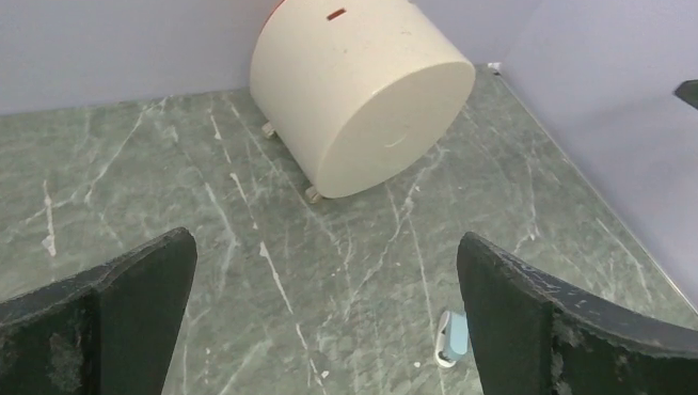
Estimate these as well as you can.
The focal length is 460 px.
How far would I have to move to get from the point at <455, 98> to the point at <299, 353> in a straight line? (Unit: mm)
That's roughly 358 millimetres.

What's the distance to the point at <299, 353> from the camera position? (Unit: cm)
51.8 centimetres from the camera.

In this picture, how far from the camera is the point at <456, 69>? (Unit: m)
I'd estimate 0.513 metres.

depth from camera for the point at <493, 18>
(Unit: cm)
It's roughly 87.6 centimetres from the lens.

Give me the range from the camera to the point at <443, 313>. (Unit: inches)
23.6 inches.

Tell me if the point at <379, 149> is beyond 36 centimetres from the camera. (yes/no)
yes

